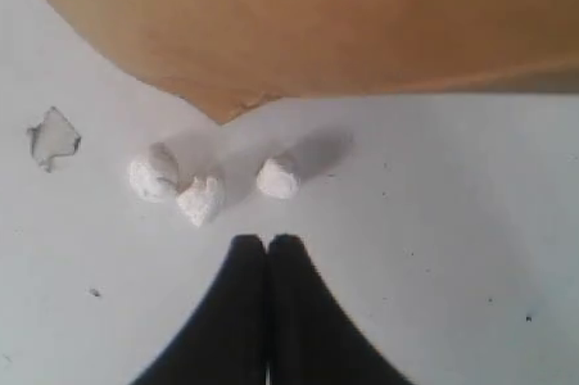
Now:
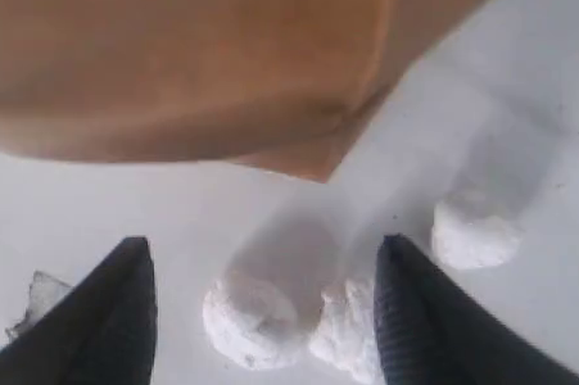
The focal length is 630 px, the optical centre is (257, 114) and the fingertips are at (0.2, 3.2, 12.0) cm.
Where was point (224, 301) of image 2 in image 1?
[146, 161]
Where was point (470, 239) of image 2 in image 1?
[275, 180]
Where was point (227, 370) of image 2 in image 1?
[129, 195]
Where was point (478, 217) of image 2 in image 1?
[284, 172]
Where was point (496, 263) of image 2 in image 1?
[282, 197]
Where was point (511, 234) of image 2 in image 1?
[294, 184]
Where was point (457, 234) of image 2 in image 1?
[270, 175]
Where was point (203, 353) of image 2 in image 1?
[121, 183]
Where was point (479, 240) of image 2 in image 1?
[279, 182]
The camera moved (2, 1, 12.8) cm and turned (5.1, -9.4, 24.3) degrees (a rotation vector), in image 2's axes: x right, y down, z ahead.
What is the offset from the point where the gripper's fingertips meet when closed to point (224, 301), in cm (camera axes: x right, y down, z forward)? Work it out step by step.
Match in image 1: (146, 161)
Lens distortion: small
Without the rotation = (146, 161) rotated by (-5.1, 9.4, -24.3) degrees = (288, 236)
Disparity in y = 236 - 301 = -65 px
Pixels from centre = 236 - 114 = 122 px
Depth = (focal length * move down - pixels from centre * move ahead) / disparity = (630 * 1 - 122 * 12.8) / (-65) = (630 - 1561.6) / (-65) = -931.6 / (-65) = 14.3 cm
Right of the camera = (x - centre x) * depth / focal length = (224 - 257) * 14.3 / 630 = -0.7 cm
Down from the camera = (y - centre y) * depth / focal length = (301 - 114) * 14.3 / 630 = 4.2 cm
From the fingertips = (right, down, depth) - fingertips = (-0.7, 4.2, 14.3) - (0.2, 3.2, 12.0) = (-0.9, 1.0, 2.3) cm
Between the fingers? no
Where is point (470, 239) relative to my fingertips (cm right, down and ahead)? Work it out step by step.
Match in image 1: (275, 180)
Lens distortion: small
Without the rotation = (275, 180) rotated by (-5.1, 9.4, -24.3) degrees = (416, 202)
Disparity in x = 416 - 470 = -54 px
Pixels from centre = 416 - 257 = 159 px
Depth = (focal length * move right - pixels from centre * move ahead) / disparity = (630 * 2 - 159 * 12.8) / (-54) = (1260 - 2035.2) / (-54) = -775.2 / (-54) = 14.4 cm
Right of the camera = (x - centre x) * depth / focal length = (470 - 257) * 14.4 / 630 = 4.9 cm
Down from the camera = (y - centre y) * depth / focal length = (239 - 114) * 14.4 / 630 = 2.9 cm
From the fingertips = (right, down, depth) - fingertips = (4.9, 2.9, 14.4) - (0.2, 3.2, 12.0) = (4.7, -0.3, 2.4) cm
Between the fingers? no
